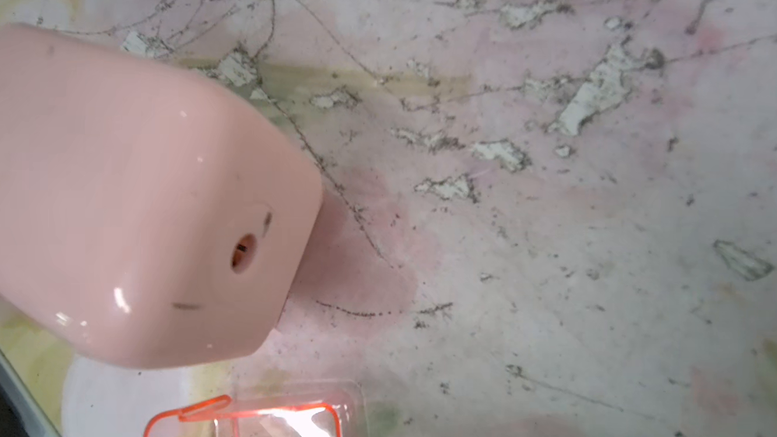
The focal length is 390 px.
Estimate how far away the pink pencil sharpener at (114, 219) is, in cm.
6.6
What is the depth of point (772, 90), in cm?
11.2
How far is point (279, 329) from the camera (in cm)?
14.3
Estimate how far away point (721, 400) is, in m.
0.108
